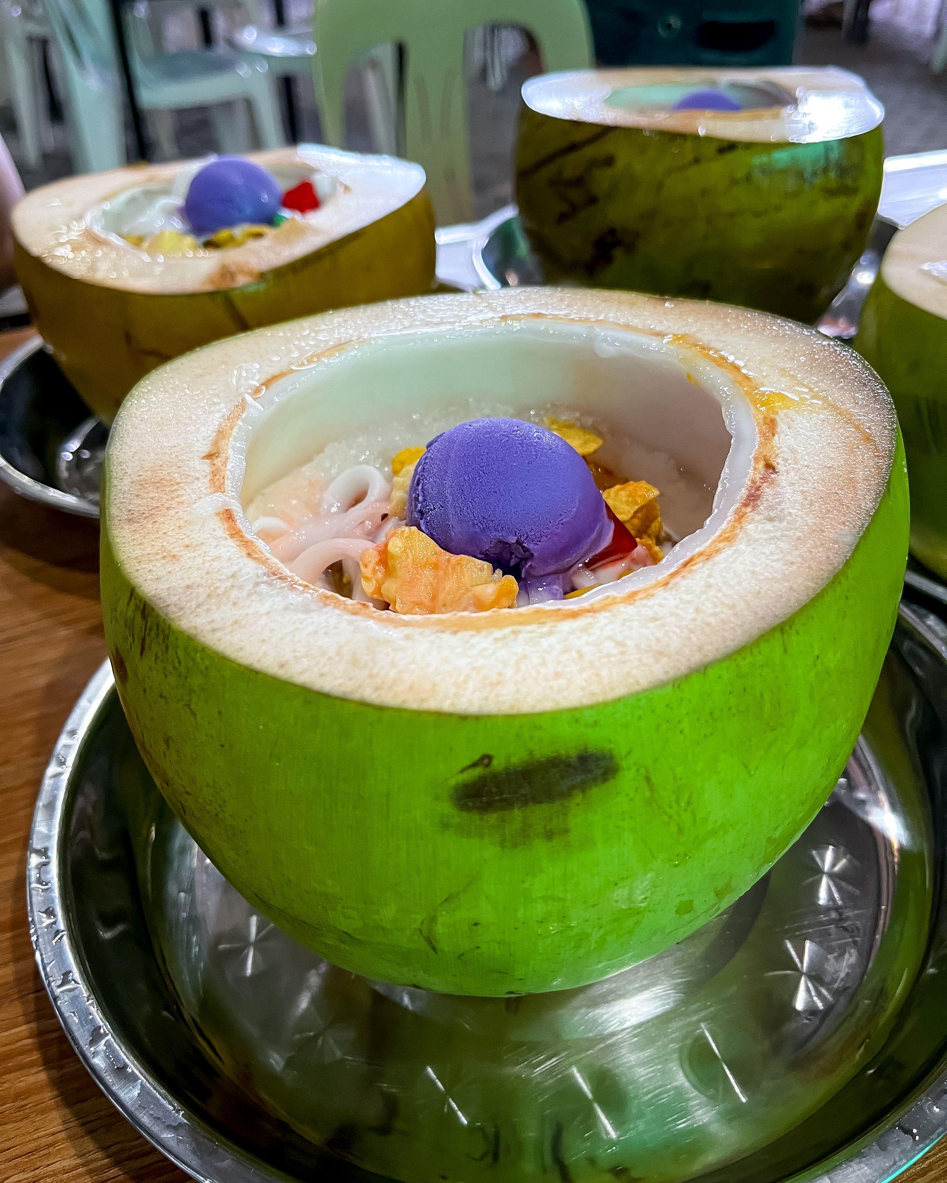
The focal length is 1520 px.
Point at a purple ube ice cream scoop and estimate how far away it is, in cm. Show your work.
Pixel: (509, 499)
Endpoints: (417, 464), (609, 537)
Span in the image = sqrt((609 - 417)**2 + (537 - 464)**2) = 205 px
Real span ~ 4.5 cm
Distance from the camera = focal length * real span / span in the image = 1520 * 4.5 / 205 = 33.4 cm
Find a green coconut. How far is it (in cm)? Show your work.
Pixel: (528, 703)
Endpoints: (126, 709), (901, 567)
Span in the image = sqrt((901 - 126)**2 + (709 - 567)**2) = 788 px
Real span ~ 15.3 cm
Distance from the camera = focal length * real span / span in the image = 1520 * 15.3 / 788 = 29.5 cm
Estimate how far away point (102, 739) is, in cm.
38.1
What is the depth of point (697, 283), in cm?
48.4
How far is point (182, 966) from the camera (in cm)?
34.6
